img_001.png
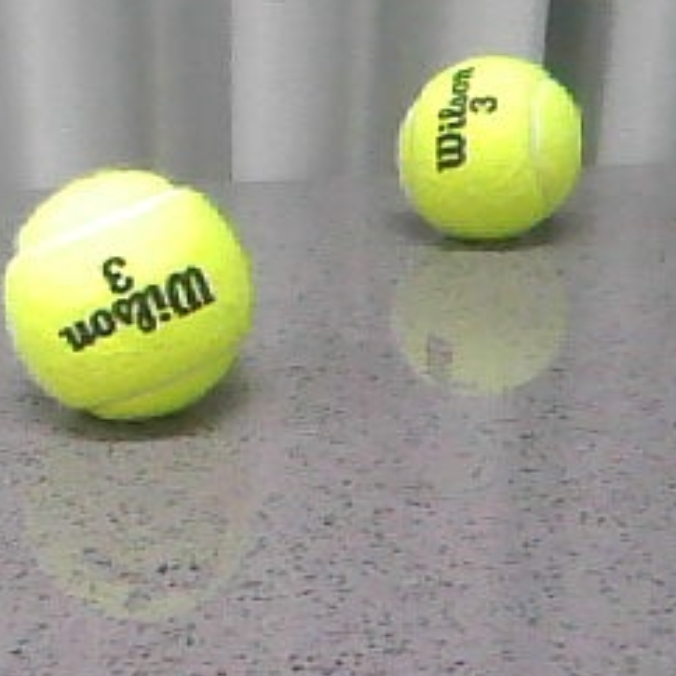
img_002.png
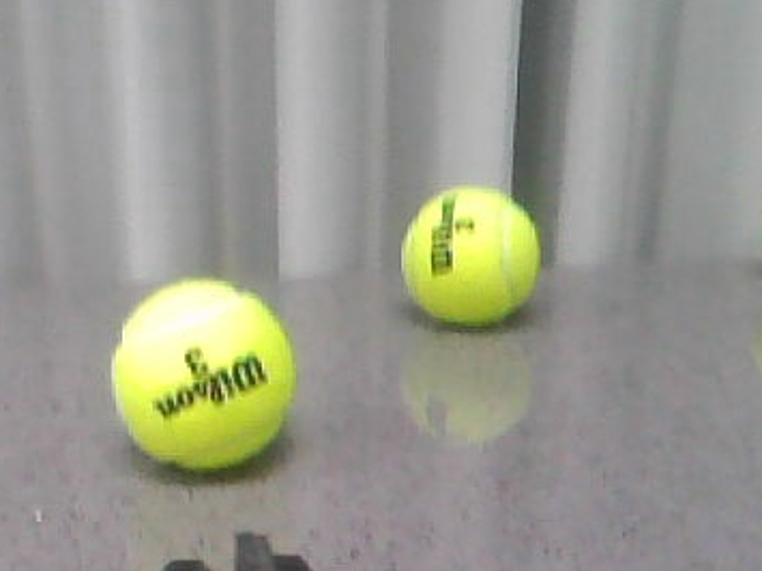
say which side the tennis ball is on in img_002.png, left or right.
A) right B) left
B
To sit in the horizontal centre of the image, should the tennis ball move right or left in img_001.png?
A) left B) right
B
